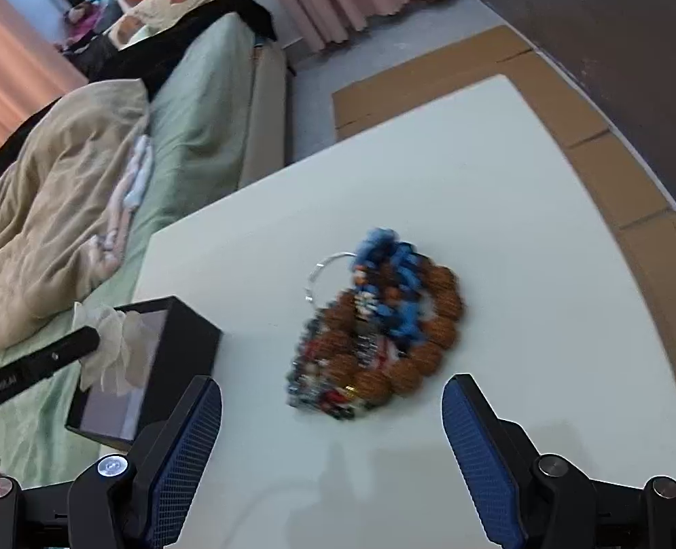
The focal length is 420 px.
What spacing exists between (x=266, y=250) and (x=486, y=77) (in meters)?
1.03

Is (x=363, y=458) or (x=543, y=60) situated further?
(x=543, y=60)

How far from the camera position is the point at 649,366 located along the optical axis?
0.547 ft

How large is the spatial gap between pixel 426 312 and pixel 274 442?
12.9cm

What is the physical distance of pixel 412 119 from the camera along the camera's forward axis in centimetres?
37.0

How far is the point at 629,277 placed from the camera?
0.643 ft

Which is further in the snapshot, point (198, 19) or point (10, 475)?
point (198, 19)

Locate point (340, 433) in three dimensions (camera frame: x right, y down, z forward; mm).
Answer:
(2, 96, 241)

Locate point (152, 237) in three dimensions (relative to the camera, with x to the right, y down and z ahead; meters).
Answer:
(-0.234, -0.048, 0.493)

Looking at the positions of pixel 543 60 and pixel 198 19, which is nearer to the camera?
pixel 543 60

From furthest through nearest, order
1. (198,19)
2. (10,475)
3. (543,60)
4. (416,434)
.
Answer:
(198,19) → (543,60) → (10,475) → (416,434)

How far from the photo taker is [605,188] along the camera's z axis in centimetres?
71.3

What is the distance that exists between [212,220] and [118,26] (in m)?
1.74

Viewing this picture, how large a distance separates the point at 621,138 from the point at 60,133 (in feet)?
3.93

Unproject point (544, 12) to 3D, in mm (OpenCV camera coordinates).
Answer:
(548, -690, 846)

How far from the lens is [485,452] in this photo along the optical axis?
0.08 meters

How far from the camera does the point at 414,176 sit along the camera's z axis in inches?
12.92

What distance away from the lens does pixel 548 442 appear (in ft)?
0.58

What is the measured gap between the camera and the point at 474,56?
45.63 inches

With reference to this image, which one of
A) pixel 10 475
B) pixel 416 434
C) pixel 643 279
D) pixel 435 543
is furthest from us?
pixel 643 279

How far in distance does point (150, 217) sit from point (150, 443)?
541 millimetres

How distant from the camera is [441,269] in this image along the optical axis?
25.4 centimetres

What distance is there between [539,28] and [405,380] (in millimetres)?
1185
